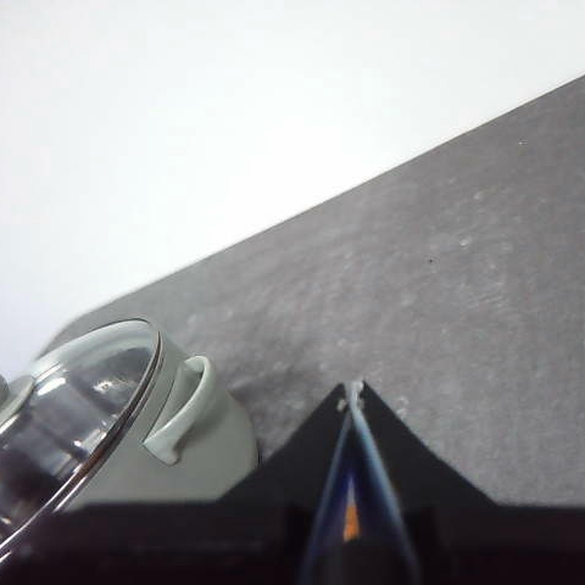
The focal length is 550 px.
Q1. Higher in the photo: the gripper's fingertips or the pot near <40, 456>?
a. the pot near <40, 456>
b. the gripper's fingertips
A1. b

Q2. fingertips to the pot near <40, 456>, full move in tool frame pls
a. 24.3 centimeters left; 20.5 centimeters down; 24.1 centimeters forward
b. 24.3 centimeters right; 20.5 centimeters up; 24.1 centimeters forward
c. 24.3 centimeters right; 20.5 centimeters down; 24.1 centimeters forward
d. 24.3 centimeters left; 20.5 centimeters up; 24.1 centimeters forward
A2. a

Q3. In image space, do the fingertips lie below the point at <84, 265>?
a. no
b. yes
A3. b

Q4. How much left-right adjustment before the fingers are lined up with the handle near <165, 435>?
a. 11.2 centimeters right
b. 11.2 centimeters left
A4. b

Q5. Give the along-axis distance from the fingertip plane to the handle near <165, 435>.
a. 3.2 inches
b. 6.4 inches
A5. b

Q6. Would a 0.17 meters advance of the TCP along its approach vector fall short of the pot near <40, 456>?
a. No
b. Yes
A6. b

